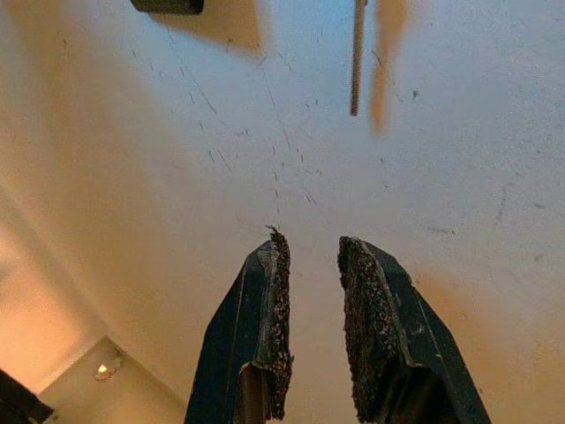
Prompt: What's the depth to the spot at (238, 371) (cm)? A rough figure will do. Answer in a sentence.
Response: Along the camera's viewing axis, the spot at (238, 371) is 7 cm out.

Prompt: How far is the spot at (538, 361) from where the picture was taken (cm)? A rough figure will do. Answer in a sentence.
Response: In this image, the depth of the spot at (538, 361) is roughly 15 cm.

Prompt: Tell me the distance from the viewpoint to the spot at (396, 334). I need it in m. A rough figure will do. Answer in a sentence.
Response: The z-distance from the camera to the spot at (396, 334) is 0.07 m.

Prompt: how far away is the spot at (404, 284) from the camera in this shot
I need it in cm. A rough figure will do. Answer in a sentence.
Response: Along the camera's viewing axis, the spot at (404, 284) is 9 cm out.

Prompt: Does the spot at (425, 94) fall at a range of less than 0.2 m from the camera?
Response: Yes

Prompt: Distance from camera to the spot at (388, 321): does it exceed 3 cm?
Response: Yes

